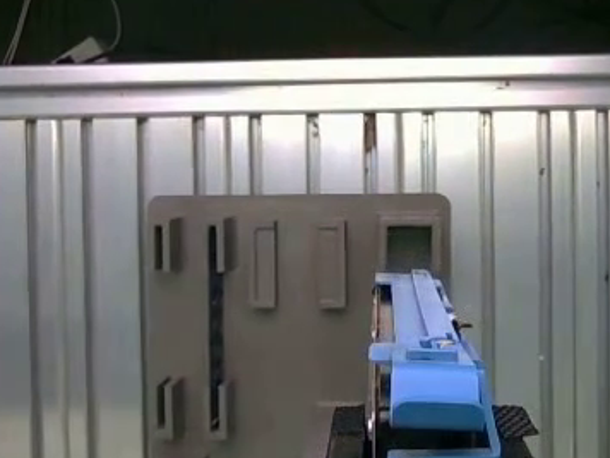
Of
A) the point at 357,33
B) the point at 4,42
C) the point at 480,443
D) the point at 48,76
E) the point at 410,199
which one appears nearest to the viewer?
the point at 480,443

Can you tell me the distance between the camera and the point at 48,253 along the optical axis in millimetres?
503

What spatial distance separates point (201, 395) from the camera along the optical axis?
0.48 m

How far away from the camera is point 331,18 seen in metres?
1.28

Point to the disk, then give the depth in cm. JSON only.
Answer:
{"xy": [429, 349], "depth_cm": 15.3}

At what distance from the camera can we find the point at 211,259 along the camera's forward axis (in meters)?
0.45

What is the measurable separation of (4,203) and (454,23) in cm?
97.0

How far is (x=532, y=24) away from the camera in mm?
1229

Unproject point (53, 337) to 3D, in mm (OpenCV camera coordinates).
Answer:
(-175, 75, 507)

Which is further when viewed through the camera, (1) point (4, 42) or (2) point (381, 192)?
(1) point (4, 42)

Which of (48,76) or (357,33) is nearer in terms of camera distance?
(48,76)

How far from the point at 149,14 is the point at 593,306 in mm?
1113

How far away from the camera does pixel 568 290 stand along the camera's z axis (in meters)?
0.46

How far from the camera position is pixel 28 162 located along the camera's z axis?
50.1 centimetres

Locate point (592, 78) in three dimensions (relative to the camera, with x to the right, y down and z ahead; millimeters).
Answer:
(196, -103, 441)

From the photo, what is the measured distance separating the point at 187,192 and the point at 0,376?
18.8 cm

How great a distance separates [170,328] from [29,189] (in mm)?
141

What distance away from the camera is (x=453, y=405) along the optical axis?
0.13m

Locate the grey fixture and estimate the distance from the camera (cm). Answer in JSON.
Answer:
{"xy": [292, 325], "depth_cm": 47.4}
